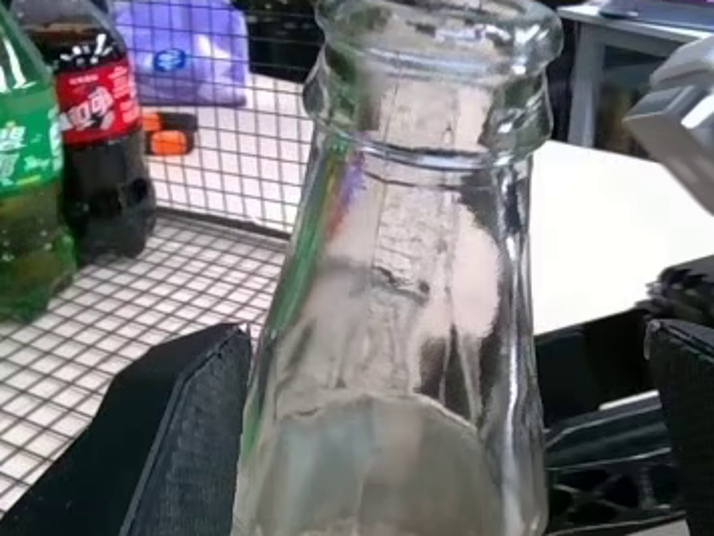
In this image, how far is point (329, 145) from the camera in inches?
4.44

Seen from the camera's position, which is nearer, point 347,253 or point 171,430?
point 171,430

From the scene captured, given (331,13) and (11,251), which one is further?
(11,251)

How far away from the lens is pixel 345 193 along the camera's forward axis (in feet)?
0.369

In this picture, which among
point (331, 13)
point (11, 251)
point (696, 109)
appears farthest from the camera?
point (11, 251)

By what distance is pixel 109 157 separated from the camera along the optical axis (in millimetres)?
387

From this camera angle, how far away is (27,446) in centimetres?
28.6

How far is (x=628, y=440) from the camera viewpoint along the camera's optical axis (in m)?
0.181

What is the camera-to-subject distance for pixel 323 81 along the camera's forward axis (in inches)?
4.16

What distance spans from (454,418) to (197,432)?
5.0cm

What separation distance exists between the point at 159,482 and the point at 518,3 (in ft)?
0.271

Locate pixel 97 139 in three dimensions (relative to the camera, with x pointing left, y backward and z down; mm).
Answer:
(122, -380, -61)

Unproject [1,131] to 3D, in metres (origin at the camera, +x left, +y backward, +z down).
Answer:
(0.141, -0.320, -0.054)

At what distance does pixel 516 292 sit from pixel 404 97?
0.035 meters

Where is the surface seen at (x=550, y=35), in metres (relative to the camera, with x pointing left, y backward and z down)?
(-0.027, -0.110, -0.032)

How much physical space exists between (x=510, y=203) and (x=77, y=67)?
0.306m

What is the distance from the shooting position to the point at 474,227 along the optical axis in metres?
0.112

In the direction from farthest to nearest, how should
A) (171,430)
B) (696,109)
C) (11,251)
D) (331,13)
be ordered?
(11,251)
(696,109)
(331,13)
(171,430)

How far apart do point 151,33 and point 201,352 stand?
24.31 inches

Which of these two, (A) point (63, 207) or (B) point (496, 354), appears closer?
(B) point (496, 354)

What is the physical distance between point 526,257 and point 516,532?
43 mm

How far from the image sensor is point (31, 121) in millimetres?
327

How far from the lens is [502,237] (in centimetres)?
11.3
